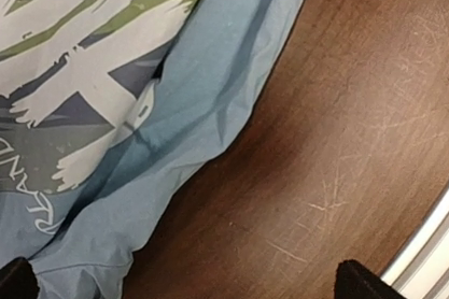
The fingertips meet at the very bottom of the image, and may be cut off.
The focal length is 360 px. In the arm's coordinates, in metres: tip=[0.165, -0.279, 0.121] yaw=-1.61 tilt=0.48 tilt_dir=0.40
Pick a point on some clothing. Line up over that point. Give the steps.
Clothing: pixel (46, 124)
Where the gripper would land: (227, 191)
Error right in the picture: about -0.092 m
Error up in the picture: about 0.039 m
Picture right, in the arm's axes = (cos(yaw), sin(yaw)) = (cos(-1.61), sin(-1.61)) = (-0.039, -0.999)
Picture up, in the arm's axes = (-sin(yaw), cos(yaw)) = (0.999, -0.039)
Move = error right * picture right + error up * picture up = -0.092 * (-0.039, -0.999) + 0.039 * (0.999, -0.039) = (0.043, 0.090) m
Goal = tip + move = (0.165, -0.279) + (0.043, 0.090) = (0.208, -0.189) m
Distance to move = sqrt(0.043^2 + 0.090^2) = 0.100 m
Lined up before moving (within 0.02 m)? 0.100 >= 0.02, so no
